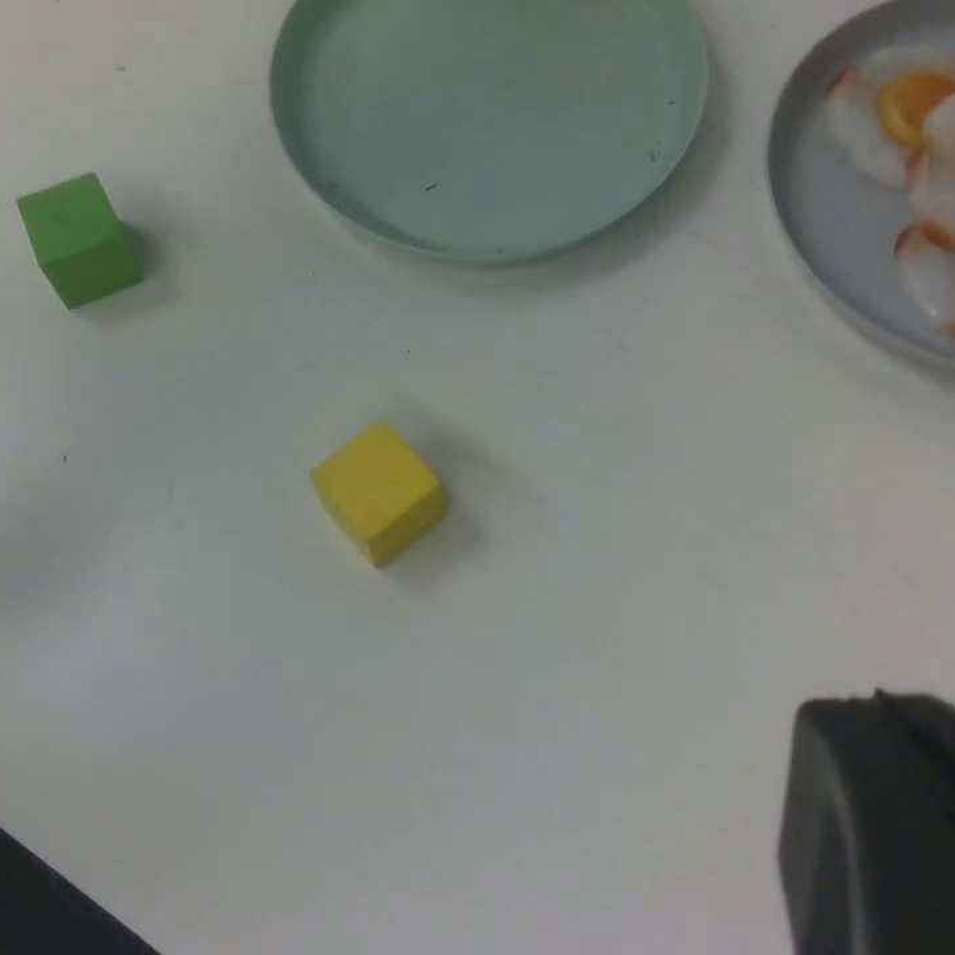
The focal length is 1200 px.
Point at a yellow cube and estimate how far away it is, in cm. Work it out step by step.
Position in the image: (376, 482)
Edges: (344, 446), (417, 537)
Apparent size = √((417 − 344)² + (537 − 446)²) = 117 px
True size ≈ 4.5 cm
Depth = focal length × true size ÷ apparent size = 1200 × 4.5 ÷ 117 = 46.2 cm
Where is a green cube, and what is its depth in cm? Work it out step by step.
Position in the image: (81, 243)
Edges: (59, 183), (102, 296)
Apparent size = √((102 − 59)² + (296 − 183)²) = 121 px
True size ≈ 4.8 cm
Depth = focal length × true size ÷ apparent size = 1200 × 4.8 ÷ 121 = 47.6 cm
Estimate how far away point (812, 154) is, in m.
0.516
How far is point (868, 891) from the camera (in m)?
0.084
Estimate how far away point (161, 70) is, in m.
0.566
